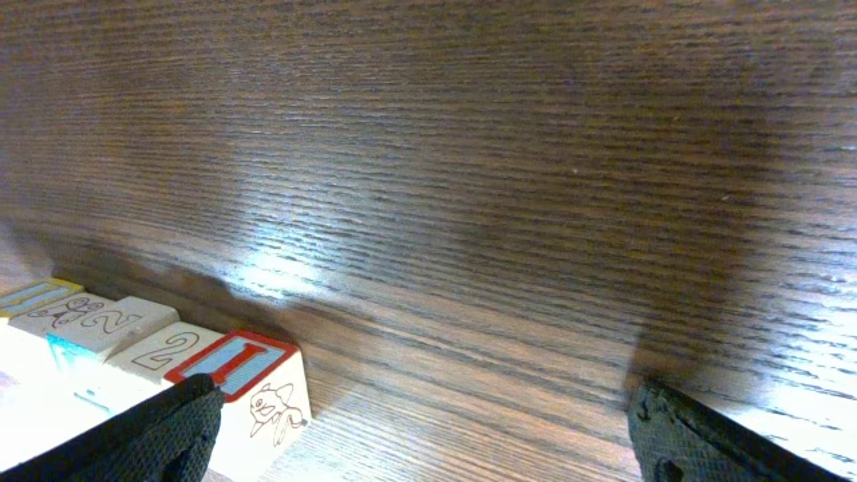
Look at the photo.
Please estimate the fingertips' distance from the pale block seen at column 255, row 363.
0.066 meters
